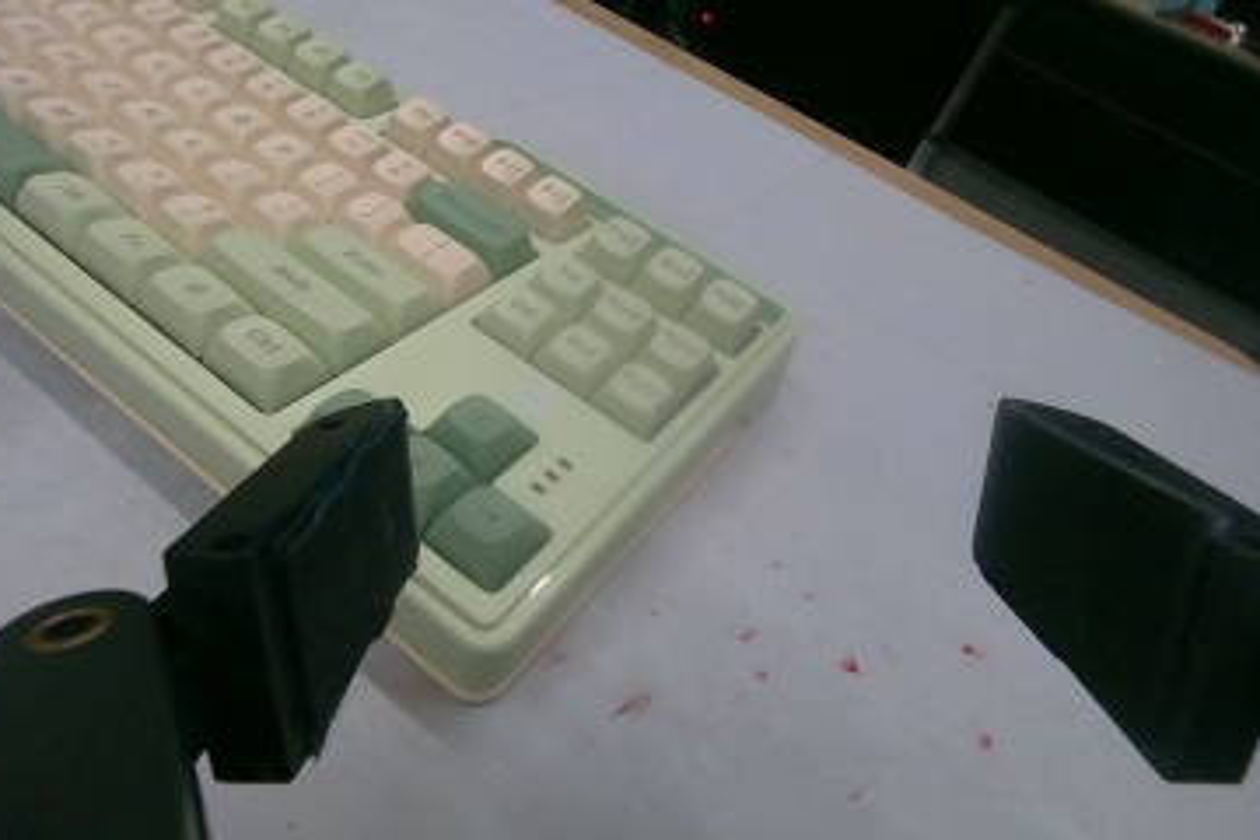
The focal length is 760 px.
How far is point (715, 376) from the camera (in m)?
0.211
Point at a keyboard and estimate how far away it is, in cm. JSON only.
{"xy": [278, 246], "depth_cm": 20.0}
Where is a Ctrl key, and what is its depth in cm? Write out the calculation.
Location: (257, 358)
Edges: (225, 330), (303, 395)
Span in pixels = sqrt((303 - 225)^2 + (395 - 330)^2) = 102 px
True span: about 2.2 cm
Depth = focal length * true span / span in pixels = 760 * 2.2 / 102 = 16.4 cm
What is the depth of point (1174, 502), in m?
0.071
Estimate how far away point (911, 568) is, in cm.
22.1
